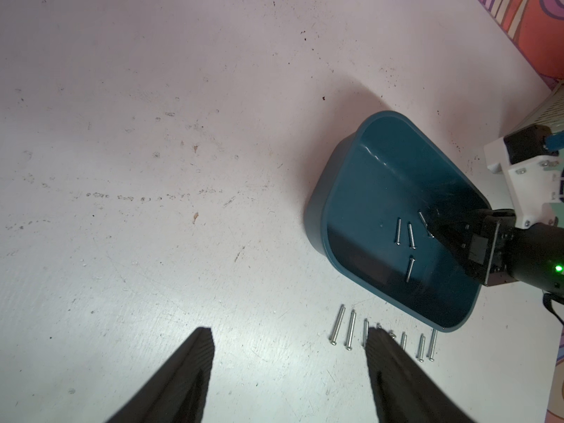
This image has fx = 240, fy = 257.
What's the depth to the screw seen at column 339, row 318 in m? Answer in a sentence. The distance between the camera and the screw seen at column 339, row 318 comes out to 0.292 metres.
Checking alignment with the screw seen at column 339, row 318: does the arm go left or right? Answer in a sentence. To reach the screw seen at column 339, row 318, the hand has to go right.
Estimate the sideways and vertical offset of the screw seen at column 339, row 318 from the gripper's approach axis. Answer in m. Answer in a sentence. To center the screw seen at column 339, row 318 on the tool axis, the gripper moves 0.065 metres to the right and 0.157 metres down.
